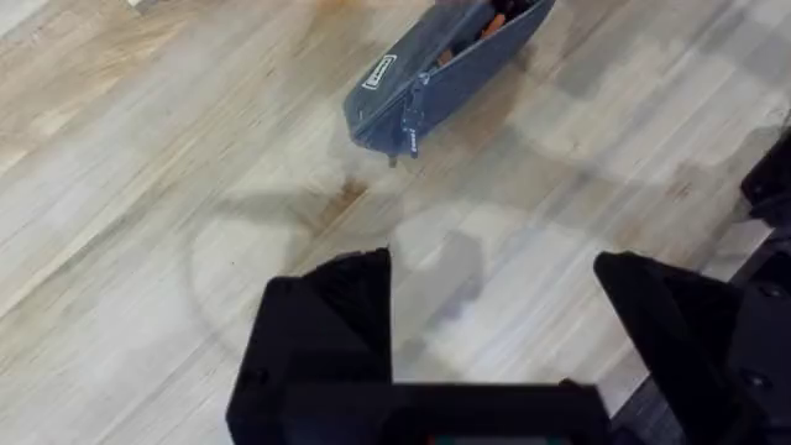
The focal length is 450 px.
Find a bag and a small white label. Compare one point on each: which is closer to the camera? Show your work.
Bag: pixel (438, 41), depth: about 36.9 cm
Small white label: pixel (372, 82), depth: about 40.7 cm
Comparison: 36.9 < 40.7
Answer: bag
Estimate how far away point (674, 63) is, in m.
0.508
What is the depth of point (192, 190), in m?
0.421
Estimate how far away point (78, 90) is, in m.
0.407
